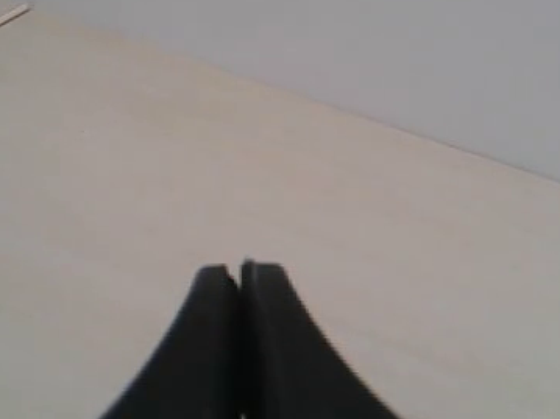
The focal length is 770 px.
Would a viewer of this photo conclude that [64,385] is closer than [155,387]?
No

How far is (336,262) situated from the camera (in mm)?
502

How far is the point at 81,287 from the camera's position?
42.1cm

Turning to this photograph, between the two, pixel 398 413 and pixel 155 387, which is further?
pixel 398 413

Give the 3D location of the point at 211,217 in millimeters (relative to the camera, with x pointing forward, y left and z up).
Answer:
(505, 45, -5)

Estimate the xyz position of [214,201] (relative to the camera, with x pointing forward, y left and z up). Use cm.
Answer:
(52.0, 4.4, 0.5)

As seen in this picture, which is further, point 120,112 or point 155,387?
point 120,112

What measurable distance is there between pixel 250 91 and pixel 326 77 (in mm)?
69

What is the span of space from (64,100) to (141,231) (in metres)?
0.164

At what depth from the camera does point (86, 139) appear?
542mm

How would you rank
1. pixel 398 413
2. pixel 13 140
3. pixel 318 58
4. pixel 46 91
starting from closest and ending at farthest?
pixel 398 413 < pixel 13 140 < pixel 46 91 < pixel 318 58

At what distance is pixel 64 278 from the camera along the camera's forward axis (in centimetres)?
42.3

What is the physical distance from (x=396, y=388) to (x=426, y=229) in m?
0.165

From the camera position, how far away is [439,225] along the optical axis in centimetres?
57.3

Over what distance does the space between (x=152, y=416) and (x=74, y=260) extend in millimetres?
373

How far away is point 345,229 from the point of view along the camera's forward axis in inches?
21.04

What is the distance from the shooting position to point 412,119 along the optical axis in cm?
67.4

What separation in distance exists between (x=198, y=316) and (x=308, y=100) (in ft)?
1.977

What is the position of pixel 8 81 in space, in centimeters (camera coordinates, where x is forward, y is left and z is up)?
(58.1, 21.1, 9.9)

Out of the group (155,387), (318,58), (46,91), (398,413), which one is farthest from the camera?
(318,58)

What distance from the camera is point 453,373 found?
17.57 inches

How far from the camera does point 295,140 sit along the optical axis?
0.623 metres

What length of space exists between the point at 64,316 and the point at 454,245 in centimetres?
28.2
